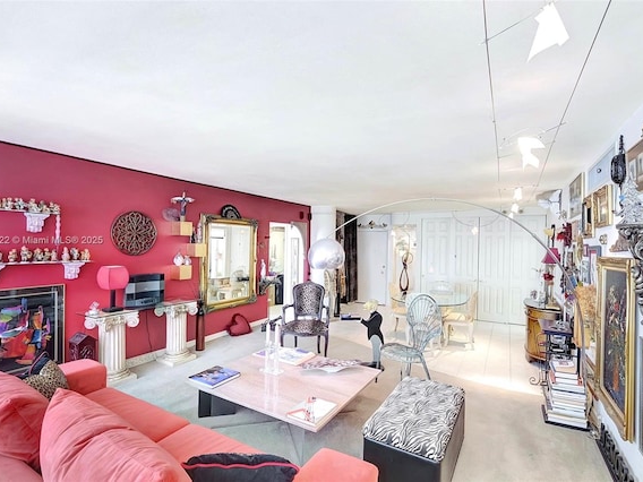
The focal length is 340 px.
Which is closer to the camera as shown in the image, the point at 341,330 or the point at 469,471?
the point at 469,471

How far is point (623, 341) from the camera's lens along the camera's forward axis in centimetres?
207

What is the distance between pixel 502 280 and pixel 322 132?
5.87 metres

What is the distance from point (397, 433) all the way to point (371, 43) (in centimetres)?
204

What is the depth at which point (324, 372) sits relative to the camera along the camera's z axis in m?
2.87

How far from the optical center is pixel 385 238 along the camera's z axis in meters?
8.48

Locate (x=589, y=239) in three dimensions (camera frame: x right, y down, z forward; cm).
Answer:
(244, -2, 313)

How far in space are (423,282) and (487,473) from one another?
555 cm

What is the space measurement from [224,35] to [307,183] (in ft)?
10.8

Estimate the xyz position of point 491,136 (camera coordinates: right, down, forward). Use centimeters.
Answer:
(124, -76, 249)

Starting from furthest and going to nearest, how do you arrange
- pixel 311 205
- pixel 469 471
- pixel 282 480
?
pixel 311 205
pixel 469 471
pixel 282 480

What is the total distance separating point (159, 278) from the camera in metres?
4.20

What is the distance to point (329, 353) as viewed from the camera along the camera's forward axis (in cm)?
475

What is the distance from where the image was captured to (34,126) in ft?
8.22

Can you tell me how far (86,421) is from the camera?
4.22 ft

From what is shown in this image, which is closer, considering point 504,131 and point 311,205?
point 504,131

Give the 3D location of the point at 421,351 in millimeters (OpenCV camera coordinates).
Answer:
(1111, 1224, 3806)

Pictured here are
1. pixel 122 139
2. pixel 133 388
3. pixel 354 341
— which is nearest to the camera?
pixel 122 139

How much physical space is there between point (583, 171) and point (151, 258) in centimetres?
492

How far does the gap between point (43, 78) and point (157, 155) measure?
1555 millimetres

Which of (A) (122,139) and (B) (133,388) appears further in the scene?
(B) (133,388)

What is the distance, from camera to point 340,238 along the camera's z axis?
7.85 metres

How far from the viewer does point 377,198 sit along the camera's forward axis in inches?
234
